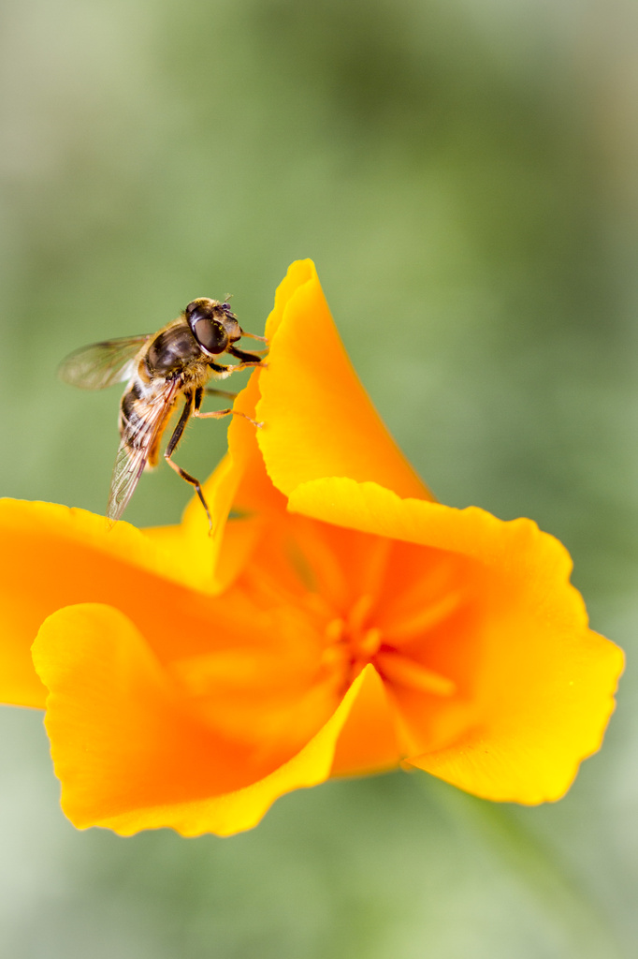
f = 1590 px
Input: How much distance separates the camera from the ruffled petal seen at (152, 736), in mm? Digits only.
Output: 75
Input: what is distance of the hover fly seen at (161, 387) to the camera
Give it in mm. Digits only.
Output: 88
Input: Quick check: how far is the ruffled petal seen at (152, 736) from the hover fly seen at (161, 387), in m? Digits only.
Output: 0.021
